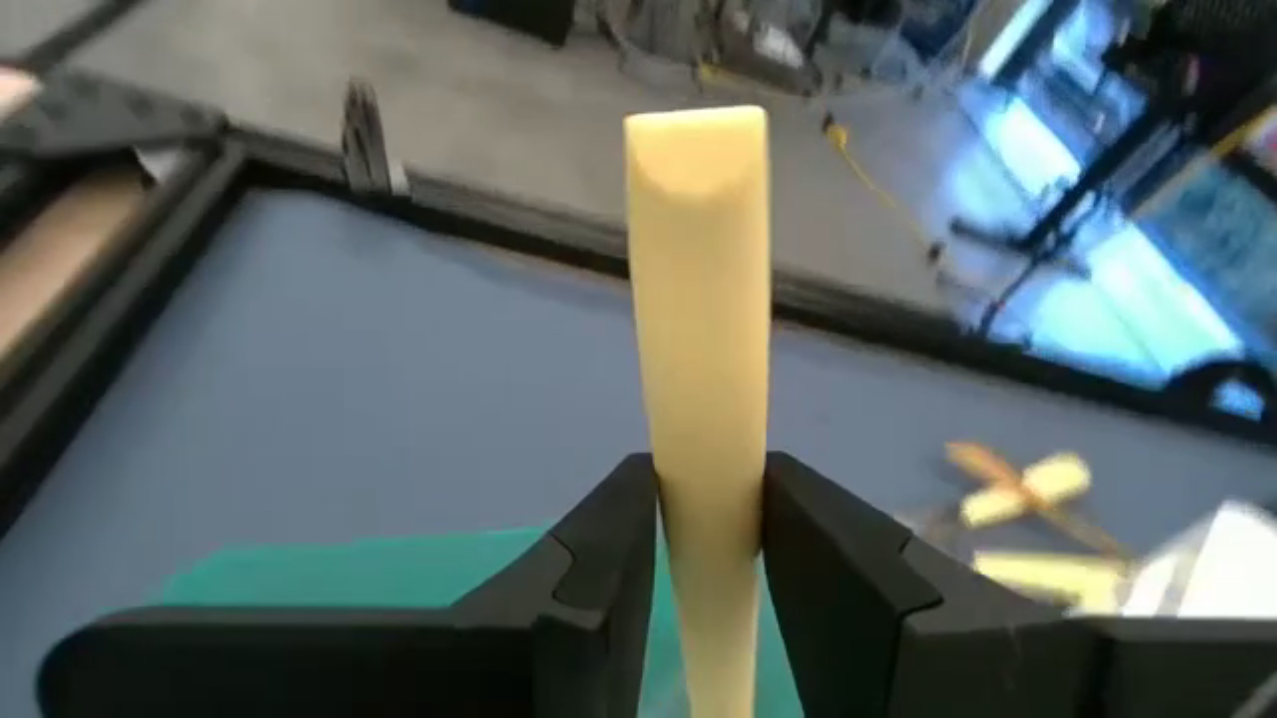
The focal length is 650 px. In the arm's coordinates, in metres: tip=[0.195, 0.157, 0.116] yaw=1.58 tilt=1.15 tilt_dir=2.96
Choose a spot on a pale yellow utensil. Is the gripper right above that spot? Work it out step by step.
Pale yellow utensil: pixel (697, 318)
Going straight down, the gripper lands at: (704, 479)
Gap right in the image ≈ -0.016 m
Gap up in the image ≈ 0.001 m
Image right, in the arm's axes = (cos(yaw), sin(yaw)) = (cos(1.58), sin(1.58)) = (-0.009, 1.000)
Image up, in the arm's axes = (-sin(yaw), cos(yaw)) = (-1.000, -0.009)
Move = gap right × image right + gap up × image up = -0.016 × (-0.009, 1.000) + 0.001 × (-1.000, -0.009) = (-0.001, -0.016) m
Target = tip + move = (0.195, 0.157) + (-0.001, -0.016) = (0.194, 0.141) m
Distance to move = √((-0.001)² + (-0.016)²) = 0.016 m
Lined up (within 0.02 m)? 0.016 < 0.02, so yes
